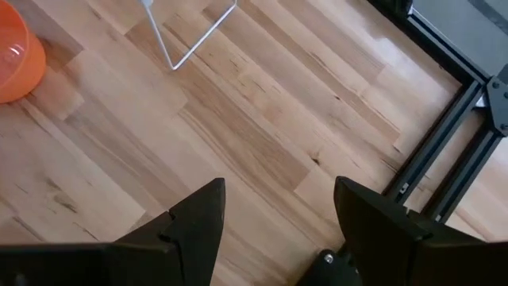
Robot, is the orange bowl at pixel column 16, row 52 under 10 inches from your finger tips?
Answer: no
How far is the tray leg at pixel column 195, row 47 from the end of the gripper fingers?
Answer: 10.9 inches
